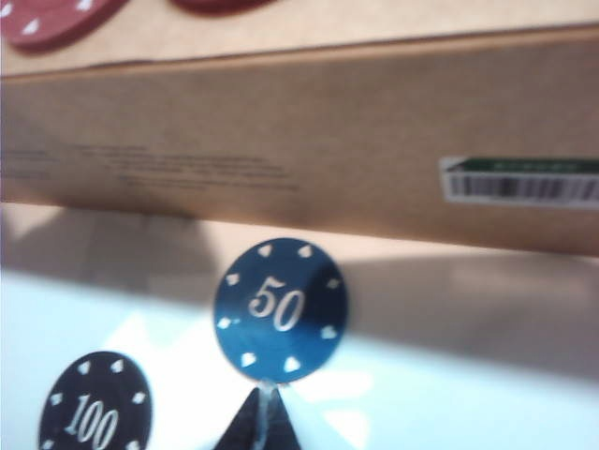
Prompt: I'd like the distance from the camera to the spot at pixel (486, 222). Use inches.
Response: ~3.5 in.

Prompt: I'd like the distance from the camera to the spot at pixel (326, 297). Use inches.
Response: ~4.3 in.

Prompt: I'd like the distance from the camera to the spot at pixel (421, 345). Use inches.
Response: ~3.9 in.

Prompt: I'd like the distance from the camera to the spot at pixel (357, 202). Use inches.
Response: ~3.7 in.

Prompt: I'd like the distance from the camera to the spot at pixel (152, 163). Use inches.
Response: ~3.9 in.

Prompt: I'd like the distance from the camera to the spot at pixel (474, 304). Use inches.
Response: ~3.9 in.

